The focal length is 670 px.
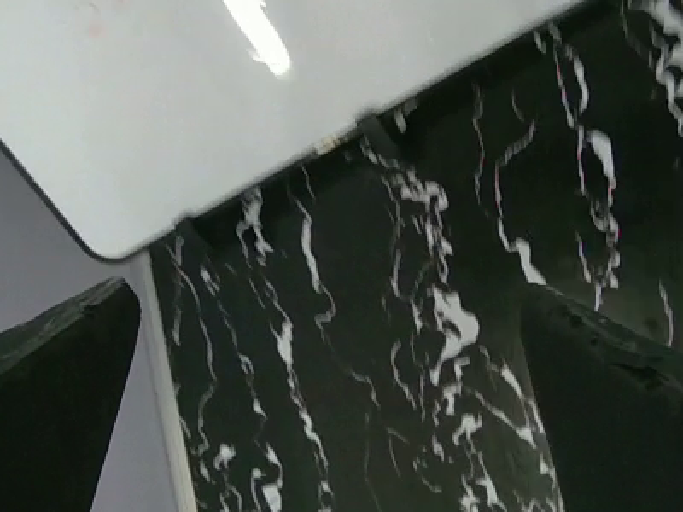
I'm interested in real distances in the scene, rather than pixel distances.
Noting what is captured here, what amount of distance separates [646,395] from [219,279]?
0.43m

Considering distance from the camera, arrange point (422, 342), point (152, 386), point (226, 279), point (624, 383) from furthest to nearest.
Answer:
1. point (152, 386)
2. point (226, 279)
3. point (422, 342)
4. point (624, 383)

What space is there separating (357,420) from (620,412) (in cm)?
35.7

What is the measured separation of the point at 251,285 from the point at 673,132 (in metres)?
0.29

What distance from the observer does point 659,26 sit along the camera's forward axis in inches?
13.74

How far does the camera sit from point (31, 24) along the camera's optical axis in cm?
39.8

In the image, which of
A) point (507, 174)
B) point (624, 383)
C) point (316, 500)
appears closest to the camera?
point (624, 383)

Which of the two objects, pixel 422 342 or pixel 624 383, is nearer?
pixel 624 383

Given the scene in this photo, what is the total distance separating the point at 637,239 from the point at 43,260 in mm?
422

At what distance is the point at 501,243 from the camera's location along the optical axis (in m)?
0.40

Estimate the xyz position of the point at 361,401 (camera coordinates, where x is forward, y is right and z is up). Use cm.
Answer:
(44.5, 1.3, -9.5)

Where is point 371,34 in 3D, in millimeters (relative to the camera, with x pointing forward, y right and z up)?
(374, 17, 127)

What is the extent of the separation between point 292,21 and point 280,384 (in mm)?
247

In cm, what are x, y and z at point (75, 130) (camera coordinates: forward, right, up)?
(42.9, -17.4, 8.2)

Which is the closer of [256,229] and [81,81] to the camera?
[81,81]

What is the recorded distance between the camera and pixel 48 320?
0.11m

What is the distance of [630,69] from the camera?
357 millimetres

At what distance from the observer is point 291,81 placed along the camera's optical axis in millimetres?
394

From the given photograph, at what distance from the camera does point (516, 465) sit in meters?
0.40

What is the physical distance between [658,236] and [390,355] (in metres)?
0.17

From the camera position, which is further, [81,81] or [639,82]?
[81,81]

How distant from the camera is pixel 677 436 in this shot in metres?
0.09

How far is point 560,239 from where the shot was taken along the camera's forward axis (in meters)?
0.38
